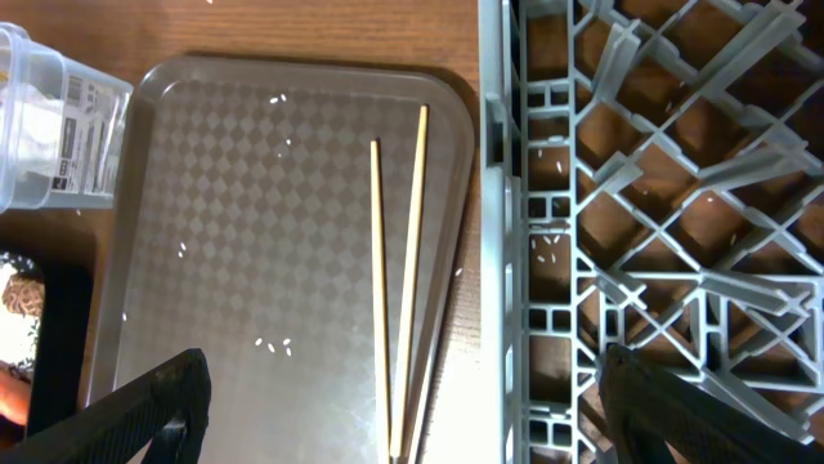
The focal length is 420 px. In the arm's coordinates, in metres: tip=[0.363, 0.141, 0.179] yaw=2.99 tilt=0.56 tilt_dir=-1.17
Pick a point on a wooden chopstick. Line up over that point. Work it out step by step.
Wooden chopstick: pixel (416, 204)
Where the gripper would land: (472, 321)
Error right in the image ~ -0.054 m
Error up in the image ~ 0.060 m
Image right, in the arm's axes = (cos(yaw), sin(yaw)) = (cos(2.99), sin(2.99)) = (-0.989, 0.151)
Image up, in the arm's axes = (-sin(yaw), cos(yaw)) = (-0.151, -0.989)
Move = error right * image right + error up * image up = -0.054 * (-0.989, 0.151) + 0.060 * (-0.151, -0.989) = (0.044, -0.067) m
New position = tip + move = (0.363, 0.141) + (0.044, -0.067) = (0.407, 0.074) m
Distance to move = sqrt(0.044**2 + (-0.067)**2) = 0.080 m
Lined up before the move (within 0.02 m)? 0.080 >= 0.02, so no
